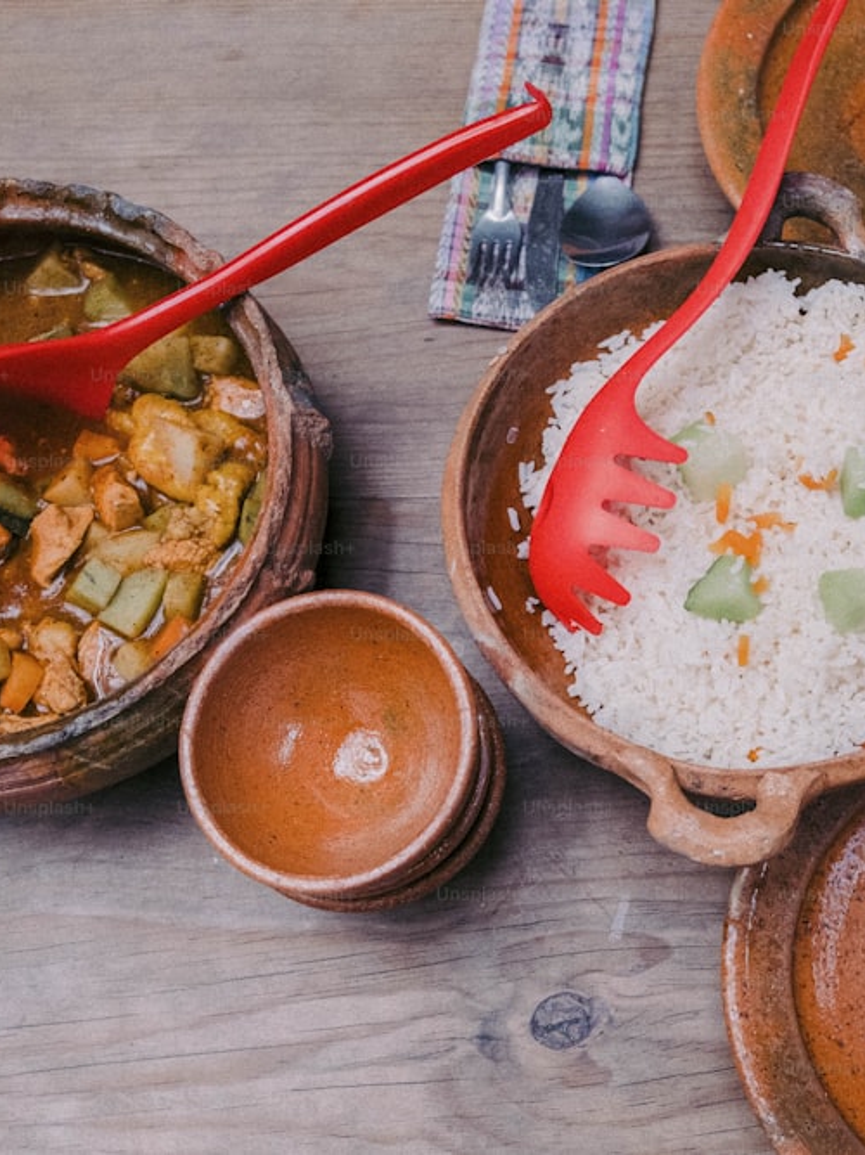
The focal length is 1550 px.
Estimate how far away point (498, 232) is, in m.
0.72
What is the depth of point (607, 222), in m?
0.71
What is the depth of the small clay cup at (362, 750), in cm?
62.4
